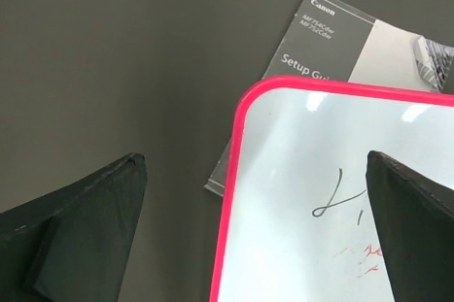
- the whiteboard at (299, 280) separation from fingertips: 0.147 metres
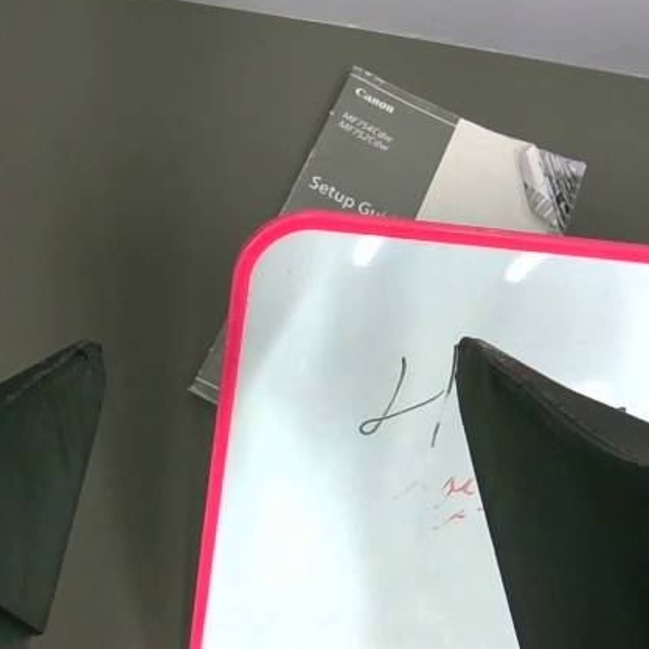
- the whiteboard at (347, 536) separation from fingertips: 0.147 metres
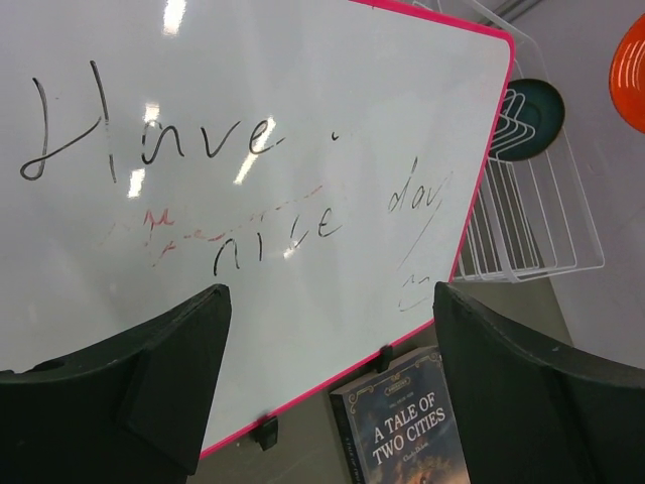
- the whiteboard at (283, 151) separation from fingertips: 0.103 metres
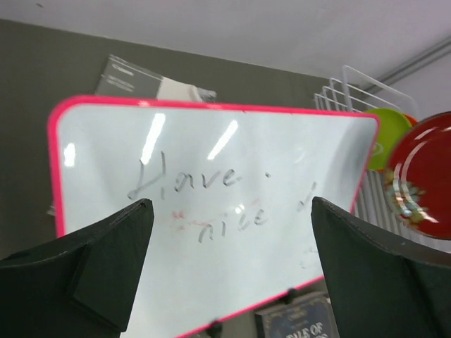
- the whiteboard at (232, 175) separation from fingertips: 0.147 metres
